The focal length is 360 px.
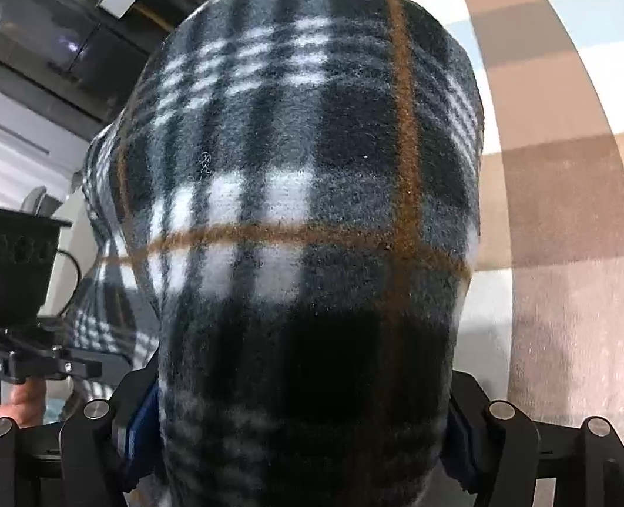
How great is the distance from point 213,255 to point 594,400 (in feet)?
0.43

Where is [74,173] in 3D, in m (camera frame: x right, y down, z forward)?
(-2.163, -0.711, 2.738)

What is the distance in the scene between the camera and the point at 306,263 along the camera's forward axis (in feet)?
0.21

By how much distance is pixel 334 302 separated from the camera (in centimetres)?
6.3

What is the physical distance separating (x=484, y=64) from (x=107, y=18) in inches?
73.73

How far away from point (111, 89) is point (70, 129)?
0.80 metres

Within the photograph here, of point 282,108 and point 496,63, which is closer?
point 282,108

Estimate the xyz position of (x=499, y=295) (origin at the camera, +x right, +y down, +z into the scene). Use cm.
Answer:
(7.5, 1.7, 13.1)

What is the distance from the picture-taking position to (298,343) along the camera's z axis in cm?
6.3

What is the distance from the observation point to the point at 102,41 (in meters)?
1.39

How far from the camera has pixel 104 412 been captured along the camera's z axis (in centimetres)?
7.3

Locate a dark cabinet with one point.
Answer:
(14, 27)

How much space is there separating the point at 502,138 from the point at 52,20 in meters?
2.08

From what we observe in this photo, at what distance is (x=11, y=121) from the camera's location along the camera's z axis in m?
2.02

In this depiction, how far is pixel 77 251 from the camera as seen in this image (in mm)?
445

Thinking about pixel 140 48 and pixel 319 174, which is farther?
pixel 140 48

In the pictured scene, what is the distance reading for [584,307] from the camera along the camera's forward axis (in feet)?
0.35

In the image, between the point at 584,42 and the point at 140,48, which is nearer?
the point at 584,42
